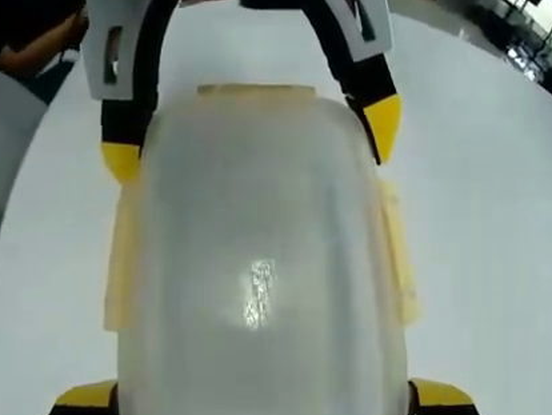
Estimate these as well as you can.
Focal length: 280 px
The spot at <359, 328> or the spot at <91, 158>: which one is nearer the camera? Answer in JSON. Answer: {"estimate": "spot at <359, 328>"}
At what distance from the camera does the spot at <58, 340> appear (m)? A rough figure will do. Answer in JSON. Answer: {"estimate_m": 0.13}
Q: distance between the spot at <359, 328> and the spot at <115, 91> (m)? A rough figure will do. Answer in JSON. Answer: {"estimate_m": 0.15}
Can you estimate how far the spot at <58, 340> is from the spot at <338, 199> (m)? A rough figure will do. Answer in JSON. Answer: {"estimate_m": 0.20}
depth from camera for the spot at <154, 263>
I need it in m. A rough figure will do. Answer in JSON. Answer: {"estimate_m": 0.11}
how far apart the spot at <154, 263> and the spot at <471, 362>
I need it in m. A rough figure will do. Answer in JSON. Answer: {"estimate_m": 0.23}
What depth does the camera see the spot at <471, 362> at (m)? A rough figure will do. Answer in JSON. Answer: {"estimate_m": 0.15}
